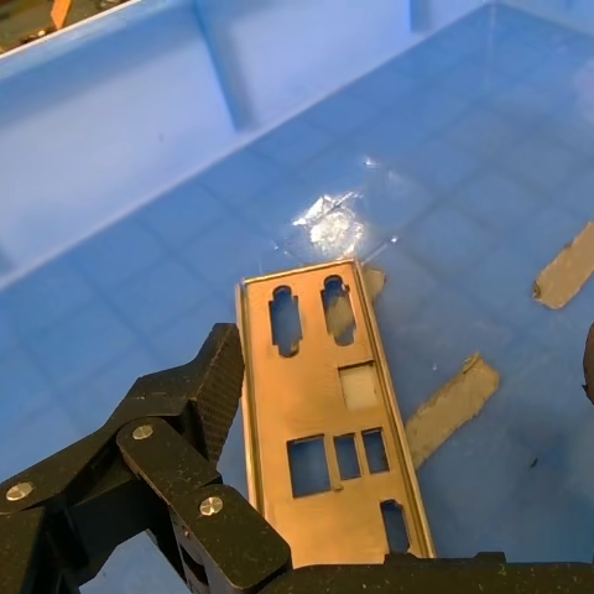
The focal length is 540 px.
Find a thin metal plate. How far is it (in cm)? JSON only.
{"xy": [328, 522], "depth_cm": 15.3}
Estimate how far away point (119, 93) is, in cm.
21.4
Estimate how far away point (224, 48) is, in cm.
23.6
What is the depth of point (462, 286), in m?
0.21
